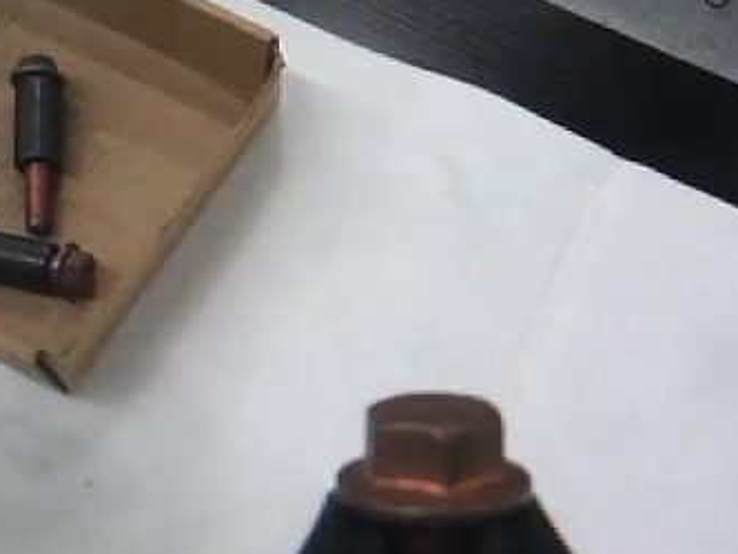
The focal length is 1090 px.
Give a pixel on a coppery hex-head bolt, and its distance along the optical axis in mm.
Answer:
[431, 450], 107 mm

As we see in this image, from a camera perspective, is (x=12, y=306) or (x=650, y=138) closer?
(x=12, y=306)

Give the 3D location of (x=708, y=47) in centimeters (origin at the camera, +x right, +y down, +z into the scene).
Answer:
(45.7, -30.9, 144.1)

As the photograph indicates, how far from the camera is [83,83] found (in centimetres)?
45.8

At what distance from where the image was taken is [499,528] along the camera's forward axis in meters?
0.104

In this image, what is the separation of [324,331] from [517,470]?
30.1 centimetres

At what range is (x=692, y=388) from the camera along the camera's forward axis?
16.17 inches

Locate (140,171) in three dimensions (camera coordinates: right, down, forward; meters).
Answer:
(-0.091, -0.042, 0.441)

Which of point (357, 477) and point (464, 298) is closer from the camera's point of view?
point (357, 477)

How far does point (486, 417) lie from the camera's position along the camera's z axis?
111mm

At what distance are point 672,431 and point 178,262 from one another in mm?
200

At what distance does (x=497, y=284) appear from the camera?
0.426 metres

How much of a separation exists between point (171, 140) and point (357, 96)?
8.0 centimetres

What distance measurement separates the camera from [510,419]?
1.325ft

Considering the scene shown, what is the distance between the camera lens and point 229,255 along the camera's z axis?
0.429m

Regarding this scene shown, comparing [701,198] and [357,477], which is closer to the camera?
[357,477]

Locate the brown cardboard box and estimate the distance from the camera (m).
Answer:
(131, 94), 0.457 m

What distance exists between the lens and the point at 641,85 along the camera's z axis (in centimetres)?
47.2

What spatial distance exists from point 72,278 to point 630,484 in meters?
0.219
